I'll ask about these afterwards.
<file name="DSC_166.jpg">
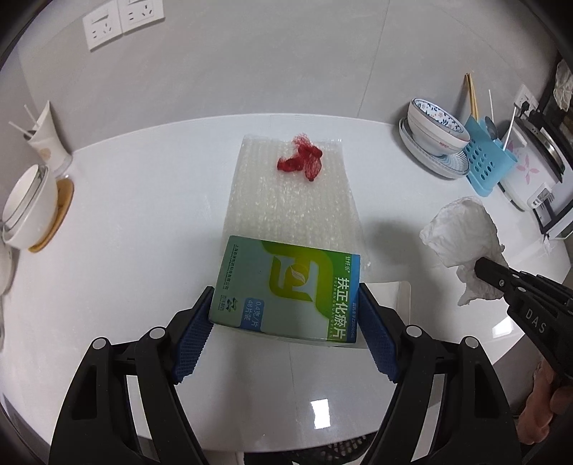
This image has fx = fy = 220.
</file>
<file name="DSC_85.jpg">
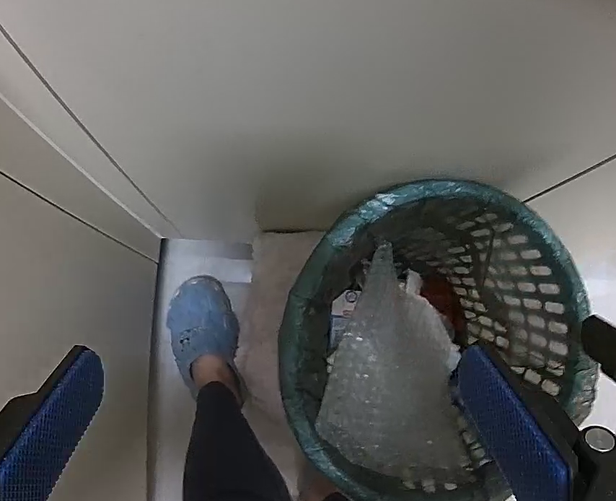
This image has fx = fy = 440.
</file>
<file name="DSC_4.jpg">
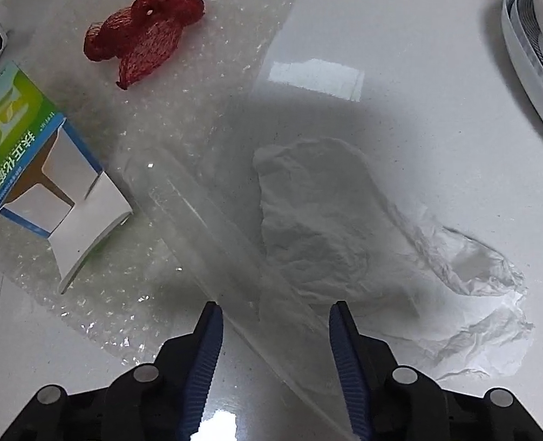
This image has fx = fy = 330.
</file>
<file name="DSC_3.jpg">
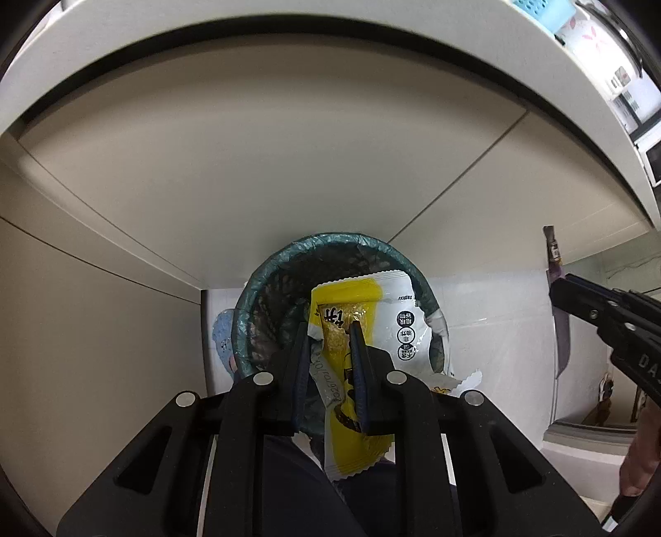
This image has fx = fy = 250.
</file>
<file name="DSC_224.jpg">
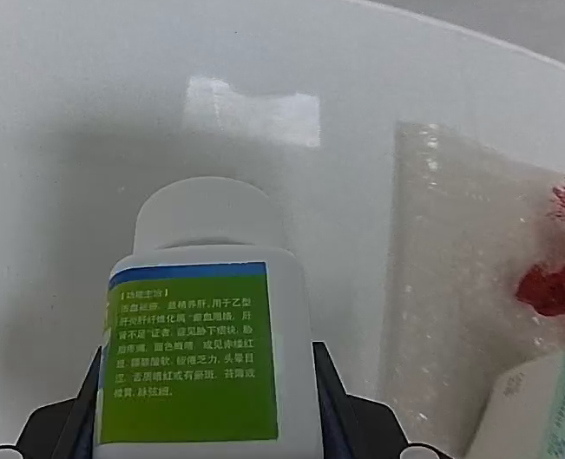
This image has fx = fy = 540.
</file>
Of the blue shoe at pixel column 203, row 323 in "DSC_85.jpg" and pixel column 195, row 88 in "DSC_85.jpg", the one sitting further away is the blue shoe at pixel column 203, row 323 in "DSC_85.jpg".
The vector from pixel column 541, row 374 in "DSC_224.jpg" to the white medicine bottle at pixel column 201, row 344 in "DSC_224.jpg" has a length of 15.5 cm.
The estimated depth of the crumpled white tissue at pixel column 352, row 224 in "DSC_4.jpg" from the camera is 15.1 cm.
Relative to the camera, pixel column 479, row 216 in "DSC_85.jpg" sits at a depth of 38.4 cm.
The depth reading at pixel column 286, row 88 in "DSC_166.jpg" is 35.5 cm.
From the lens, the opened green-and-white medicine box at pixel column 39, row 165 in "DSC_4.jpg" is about 10.7 cm away.
